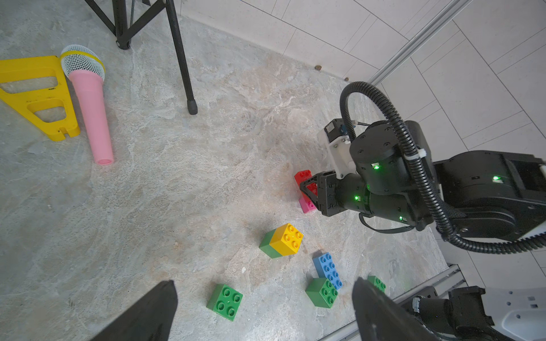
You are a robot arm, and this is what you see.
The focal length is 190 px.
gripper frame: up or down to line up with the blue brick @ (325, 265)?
down
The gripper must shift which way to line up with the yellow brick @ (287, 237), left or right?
right
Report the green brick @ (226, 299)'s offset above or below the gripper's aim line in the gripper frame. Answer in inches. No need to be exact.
down 6
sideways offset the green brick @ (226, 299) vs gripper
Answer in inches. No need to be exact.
left 2
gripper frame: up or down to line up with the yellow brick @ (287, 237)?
down
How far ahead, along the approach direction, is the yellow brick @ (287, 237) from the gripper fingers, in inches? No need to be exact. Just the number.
6
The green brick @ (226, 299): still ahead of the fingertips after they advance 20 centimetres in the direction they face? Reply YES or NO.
NO.
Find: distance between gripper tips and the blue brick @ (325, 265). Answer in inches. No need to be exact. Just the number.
12
